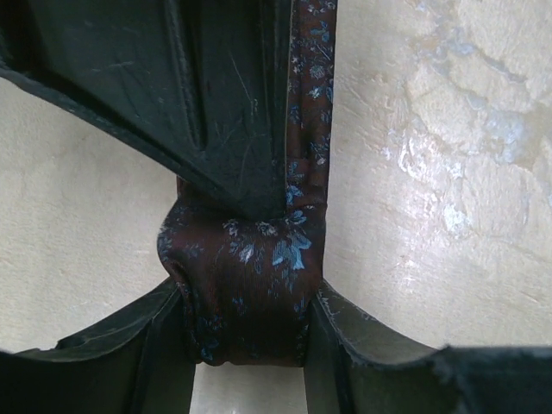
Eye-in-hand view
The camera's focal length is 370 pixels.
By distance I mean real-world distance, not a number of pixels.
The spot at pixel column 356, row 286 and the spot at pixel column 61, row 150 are 14.5 centimeters apart.
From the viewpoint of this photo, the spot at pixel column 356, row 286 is 15.9 centimeters away.
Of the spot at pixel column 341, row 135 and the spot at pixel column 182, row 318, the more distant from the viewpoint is the spot at pixel column 341, row 135.
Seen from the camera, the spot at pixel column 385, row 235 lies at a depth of 16.1 centimeters.
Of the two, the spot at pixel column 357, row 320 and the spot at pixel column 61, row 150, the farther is the spot at pixel column 61, row 150.
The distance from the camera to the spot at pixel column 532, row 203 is 16.2 centimeters.
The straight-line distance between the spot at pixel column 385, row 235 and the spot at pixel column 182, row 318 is 9.5 centimeters.
